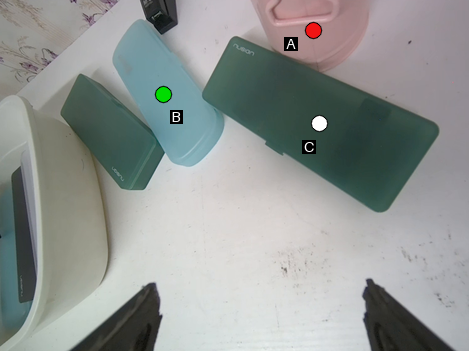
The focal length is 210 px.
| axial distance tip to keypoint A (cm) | 12.1 |
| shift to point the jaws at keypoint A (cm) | right 4.1 and up 10.9 |
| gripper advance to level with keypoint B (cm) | 19.9 |
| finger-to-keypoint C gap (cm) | 12.7 |
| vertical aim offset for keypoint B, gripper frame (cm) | up 5.9 |
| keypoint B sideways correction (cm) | left 11.1 |
